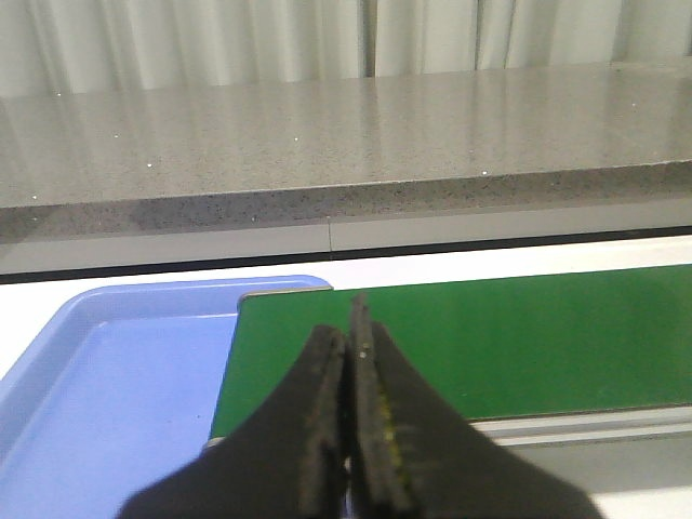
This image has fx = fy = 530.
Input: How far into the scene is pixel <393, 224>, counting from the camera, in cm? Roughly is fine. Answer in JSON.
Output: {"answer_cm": 58}
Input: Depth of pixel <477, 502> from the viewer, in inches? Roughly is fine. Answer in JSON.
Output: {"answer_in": 2}
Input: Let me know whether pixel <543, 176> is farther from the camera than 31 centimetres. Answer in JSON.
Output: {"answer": true}
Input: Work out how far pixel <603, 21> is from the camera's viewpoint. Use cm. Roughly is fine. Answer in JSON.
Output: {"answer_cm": 99}
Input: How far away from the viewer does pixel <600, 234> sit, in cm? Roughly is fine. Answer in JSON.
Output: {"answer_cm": 61}
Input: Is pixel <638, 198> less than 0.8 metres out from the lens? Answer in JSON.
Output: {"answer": true}
